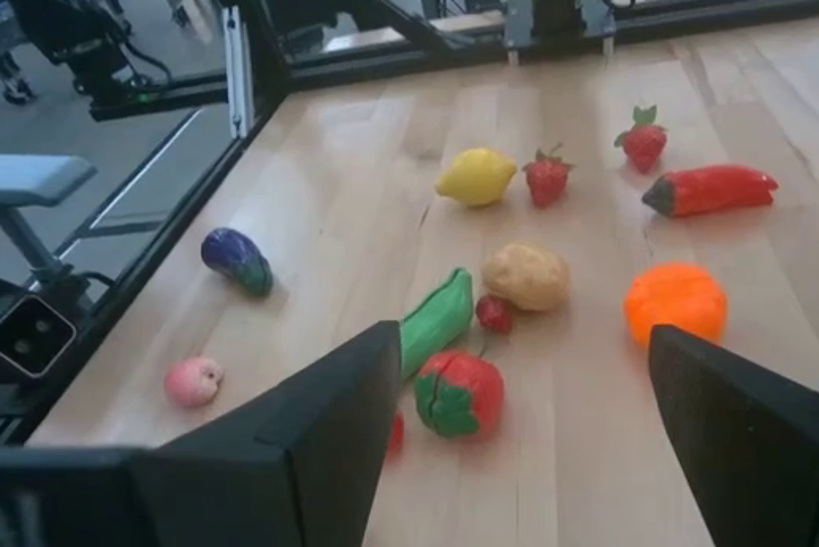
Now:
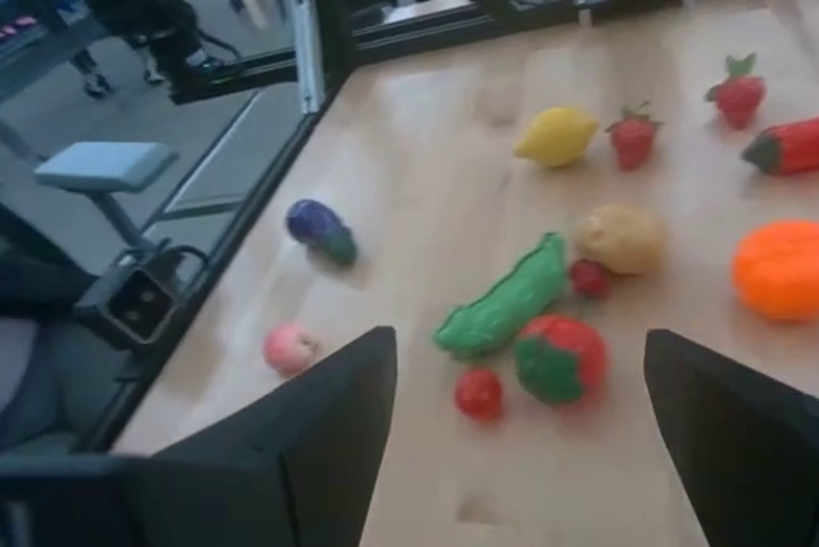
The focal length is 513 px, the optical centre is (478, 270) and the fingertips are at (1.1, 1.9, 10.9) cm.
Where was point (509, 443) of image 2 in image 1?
[406, 478]
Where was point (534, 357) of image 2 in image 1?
[433, 393]
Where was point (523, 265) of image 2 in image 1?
[431, 301]
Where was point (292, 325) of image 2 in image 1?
[199, 359]
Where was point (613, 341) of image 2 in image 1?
[510, 377]
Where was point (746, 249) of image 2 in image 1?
[635, 289]
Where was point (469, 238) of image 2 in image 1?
[386, 272]
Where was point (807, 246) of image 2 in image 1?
[686, 287]
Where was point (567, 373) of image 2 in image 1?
[465, 408]
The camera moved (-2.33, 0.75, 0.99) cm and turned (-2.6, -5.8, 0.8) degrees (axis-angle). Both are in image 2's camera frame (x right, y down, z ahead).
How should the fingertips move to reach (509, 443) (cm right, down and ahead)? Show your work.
Match in image 1: (406, 478)
Lens distortion: small
With the camera's turn undone = (406, 478) rotated by (2.6, 5.8, -0.8) degrees = (462, 450)
Shift in x = 462 - 509 = -47 px
Pixels from centre = 462 - 478 = -16 px
Depth = (focal length · move right - pixels from centre · move ahead) / shift = (513 · (-2.33) - (-16) · 0.99) / (-47) = (-1195.29 - (-15.84)) / (-47) = -1179.45 / (-47) = 25.1 cm
Right of the camera = (x - centre x) · depth / focal length = (509 - 478) · 25.1 / 513 = 1.5 cm
Down from the camera = (y - centre y) · depth / focal length = (443 - 270) · 25.1 / 513 = 8.5 cm
From the fingertips = (right, down, depth) - fingertips = (1.5, 8.5, 25.1) - (1.1, 1.9, 10.9) = (0.4, 6.6, 14.2) cm
Is that point where the fingertips would close? no
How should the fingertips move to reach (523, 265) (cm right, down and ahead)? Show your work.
Match in image 1: (431, 301)
Lens distortion: small
With the camera's turn undone = (431, 301) rotated by (2.6, 5.8, -0.8) degrees = (483, 278)
Shift in x = 483 - 523 = -40 px
Pixels from centre = 483 - 478 = 5 px
Depth = (focal length · move right - pixels from centre · move ahead) / shift = (513 · (-2.33) - 5 · 0.99) / (-40) = (-1195.29 - 4.95) / (-40) = -1200.24 / (-40) = 30.0 cm
Right of the camera = (x - centre x) · depth / focal length = (523 - 478) · 30.0 / 513 = 2.6 cm
Down from the camera = (y - centre y) · depth / focal length = (265 - 270) · 30.0 / 513 = -0.3 cm
From the fingertips = (right, down, depth) - fingertips = (2.6, -0.3, 30.0) - (1.1, 1.9, 10.9) = (1.5, -2.2, 19.1) cm
Is that point where the fingertips would close? no
